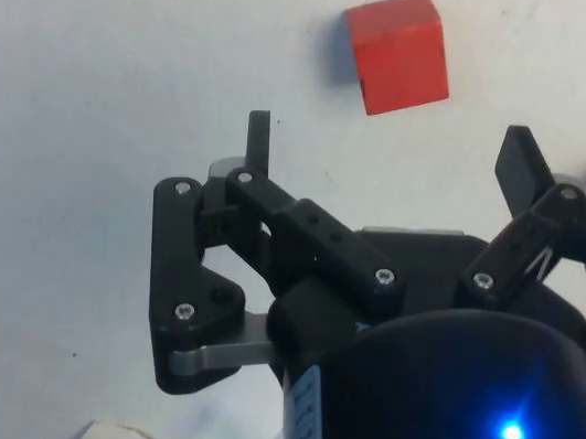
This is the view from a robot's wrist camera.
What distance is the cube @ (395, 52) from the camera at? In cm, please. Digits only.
37.1
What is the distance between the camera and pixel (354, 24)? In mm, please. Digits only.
388
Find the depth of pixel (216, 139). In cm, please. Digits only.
46.0
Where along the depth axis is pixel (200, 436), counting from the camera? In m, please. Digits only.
0.649
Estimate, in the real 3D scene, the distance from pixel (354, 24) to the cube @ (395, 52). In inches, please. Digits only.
1.3
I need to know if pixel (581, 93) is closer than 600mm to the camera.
Yes.
